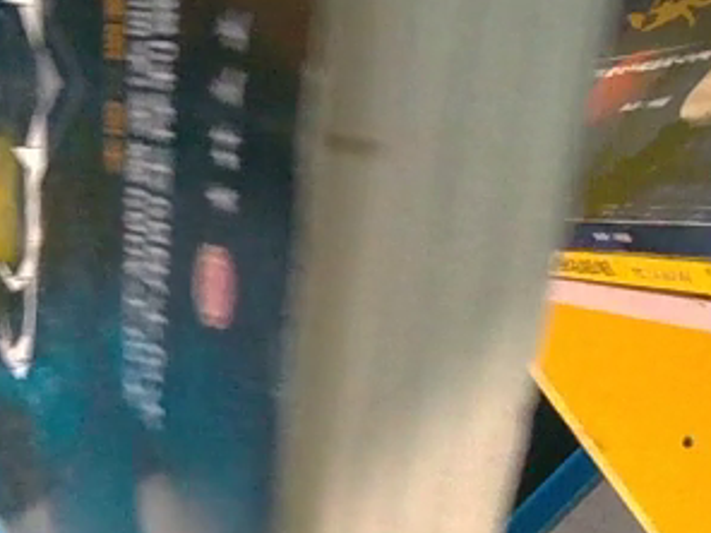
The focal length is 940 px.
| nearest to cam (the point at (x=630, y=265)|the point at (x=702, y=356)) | the point at (x=630, y=265) |
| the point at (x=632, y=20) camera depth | 36.0 cm |
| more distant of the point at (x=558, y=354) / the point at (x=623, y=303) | the point at (x=558, y=354) |
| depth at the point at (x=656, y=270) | 25.6 cm |
